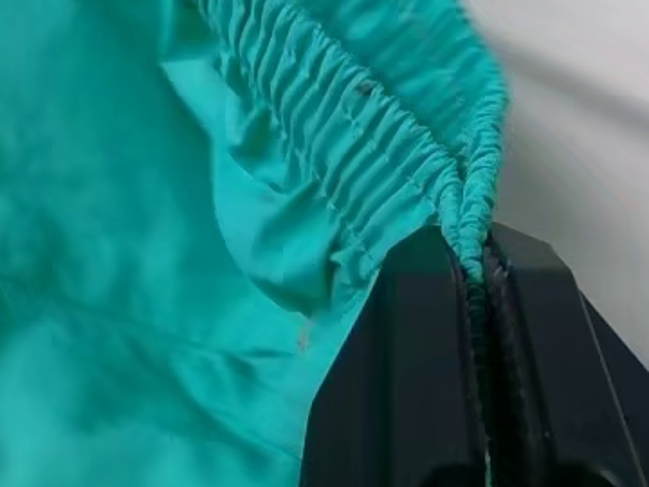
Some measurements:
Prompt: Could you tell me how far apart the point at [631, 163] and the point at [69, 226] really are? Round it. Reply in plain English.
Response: About 14cm.

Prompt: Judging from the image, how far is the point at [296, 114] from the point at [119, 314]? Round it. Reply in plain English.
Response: 7cm or so.

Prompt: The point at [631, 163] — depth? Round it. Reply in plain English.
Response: The camera is 18cm from the point at [631, 163].

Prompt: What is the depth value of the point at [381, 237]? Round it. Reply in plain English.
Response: Estimated at 11cm.

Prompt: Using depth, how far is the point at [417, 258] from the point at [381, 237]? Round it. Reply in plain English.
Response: Around 3cm.

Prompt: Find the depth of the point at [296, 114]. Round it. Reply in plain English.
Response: The depth is 12cm.

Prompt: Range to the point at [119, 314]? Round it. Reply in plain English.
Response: Roughly 16cm from the viewpoint.

